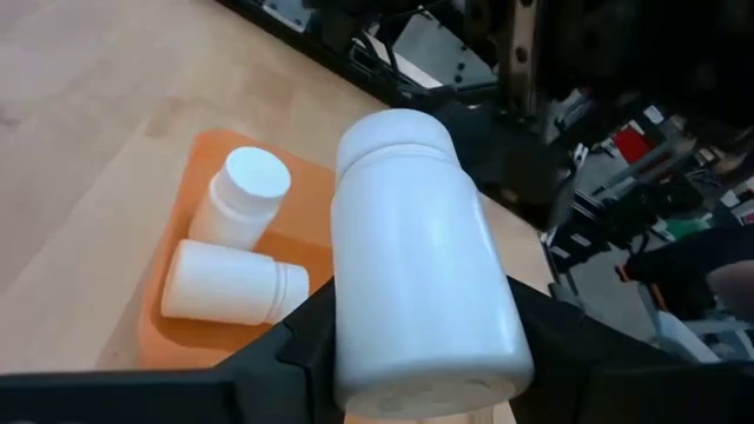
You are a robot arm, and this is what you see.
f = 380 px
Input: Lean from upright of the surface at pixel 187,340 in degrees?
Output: 89°
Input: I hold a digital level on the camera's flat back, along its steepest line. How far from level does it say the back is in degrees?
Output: 52°
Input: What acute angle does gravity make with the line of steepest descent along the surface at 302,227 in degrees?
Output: 40°
